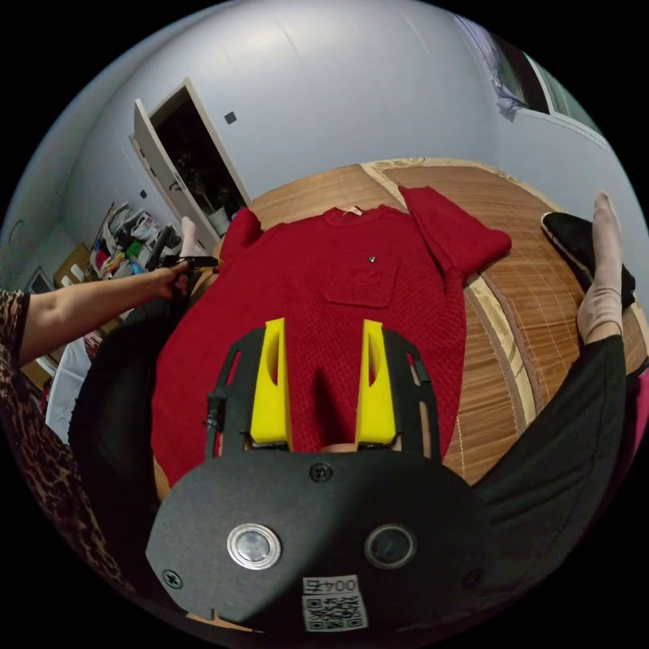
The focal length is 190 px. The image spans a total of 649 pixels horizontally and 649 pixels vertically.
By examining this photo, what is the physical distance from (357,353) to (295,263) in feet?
0.91

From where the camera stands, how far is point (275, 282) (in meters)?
0.40

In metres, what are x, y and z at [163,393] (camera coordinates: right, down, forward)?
(-0.375, 0.147, 0.321)

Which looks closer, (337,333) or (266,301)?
(337,333)

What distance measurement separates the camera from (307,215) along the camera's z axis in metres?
0.61

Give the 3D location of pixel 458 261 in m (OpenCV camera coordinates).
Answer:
(0.209, -0.106, 0.242)

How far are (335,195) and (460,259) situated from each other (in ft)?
2.10

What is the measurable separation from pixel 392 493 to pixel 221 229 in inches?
143.85

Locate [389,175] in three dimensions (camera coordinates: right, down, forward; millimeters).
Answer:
(310, -754, 712)

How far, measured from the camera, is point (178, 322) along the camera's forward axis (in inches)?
18.83

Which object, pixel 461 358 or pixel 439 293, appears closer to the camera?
pixel 461 358

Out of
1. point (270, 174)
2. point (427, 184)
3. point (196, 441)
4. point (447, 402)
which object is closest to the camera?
point (447, 402)

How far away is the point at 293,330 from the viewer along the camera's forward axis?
11.94 inches

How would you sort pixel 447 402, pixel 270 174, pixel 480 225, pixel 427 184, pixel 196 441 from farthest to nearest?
1. pixel 270 174
2. pixel 427 184
3. pixel 480 225
4. pixel 196 441
5. pixel 447 402

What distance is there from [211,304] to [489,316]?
23.23 inches

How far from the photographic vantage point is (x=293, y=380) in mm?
253

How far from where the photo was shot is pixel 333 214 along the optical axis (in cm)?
51.2

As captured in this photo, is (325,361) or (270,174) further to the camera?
(270,174)

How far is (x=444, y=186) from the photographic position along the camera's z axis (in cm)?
51.8

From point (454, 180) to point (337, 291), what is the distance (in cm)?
81.6

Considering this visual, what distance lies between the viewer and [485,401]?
16.5cm

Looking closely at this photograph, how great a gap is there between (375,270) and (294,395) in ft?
0.82

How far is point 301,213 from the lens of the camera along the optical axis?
642 mm
